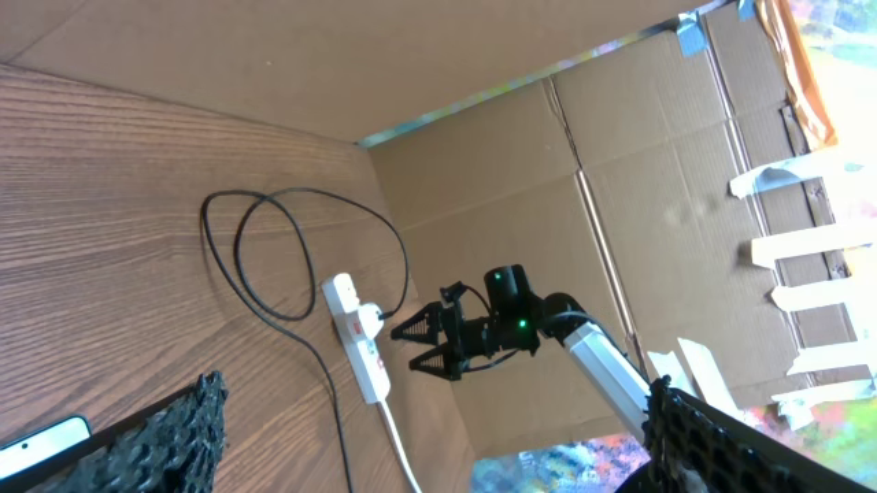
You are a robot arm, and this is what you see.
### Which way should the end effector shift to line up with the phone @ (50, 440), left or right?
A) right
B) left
B) left

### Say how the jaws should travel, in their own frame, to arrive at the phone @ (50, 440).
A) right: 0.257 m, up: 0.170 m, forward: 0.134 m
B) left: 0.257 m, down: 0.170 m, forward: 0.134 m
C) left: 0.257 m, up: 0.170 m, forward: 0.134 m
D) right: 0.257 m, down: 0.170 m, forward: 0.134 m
B) left: 0.257 m, down: 0.170 m, forward: 0.134 m

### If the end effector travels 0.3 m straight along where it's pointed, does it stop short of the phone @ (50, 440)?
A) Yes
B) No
B) No

